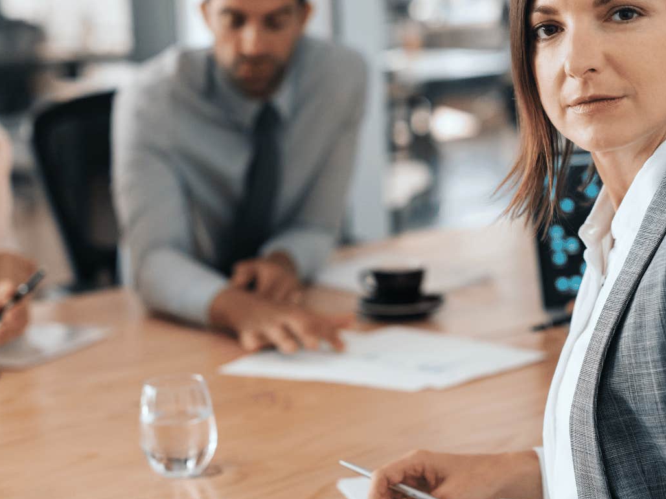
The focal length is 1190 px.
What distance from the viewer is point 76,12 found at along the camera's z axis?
16.7 feet

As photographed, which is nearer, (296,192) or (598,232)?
(598,232)

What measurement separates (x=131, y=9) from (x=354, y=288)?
2.80m

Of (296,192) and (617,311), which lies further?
(296,192)

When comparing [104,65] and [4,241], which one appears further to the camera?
[104,65]

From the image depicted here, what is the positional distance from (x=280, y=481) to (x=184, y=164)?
1286 millimetres

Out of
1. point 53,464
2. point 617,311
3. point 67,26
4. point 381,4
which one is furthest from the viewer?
point 67,26

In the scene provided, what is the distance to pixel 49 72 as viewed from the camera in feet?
17.1

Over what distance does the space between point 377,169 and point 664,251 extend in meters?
3.31

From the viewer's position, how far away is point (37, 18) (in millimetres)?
5012

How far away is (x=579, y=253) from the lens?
2.17 meters

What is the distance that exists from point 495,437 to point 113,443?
522 mm

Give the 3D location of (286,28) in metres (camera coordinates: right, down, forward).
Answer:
(-0.10, -0.48, 2.59)

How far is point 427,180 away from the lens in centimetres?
549

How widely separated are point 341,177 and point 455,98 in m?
3.12

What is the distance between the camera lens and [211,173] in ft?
8.91

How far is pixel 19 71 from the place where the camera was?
5.16 metres

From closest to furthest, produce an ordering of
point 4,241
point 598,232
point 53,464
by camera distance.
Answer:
point 598,232 < point 53,464 < point 4,241

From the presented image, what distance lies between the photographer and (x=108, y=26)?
5.10m

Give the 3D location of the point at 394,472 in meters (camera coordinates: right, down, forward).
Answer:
(0.07, 0.25, 1.35)

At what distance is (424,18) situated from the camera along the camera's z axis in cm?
526

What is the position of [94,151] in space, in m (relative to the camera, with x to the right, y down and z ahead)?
(-0.59, -0.24, 3.01)

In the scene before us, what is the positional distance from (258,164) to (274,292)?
0.50 m
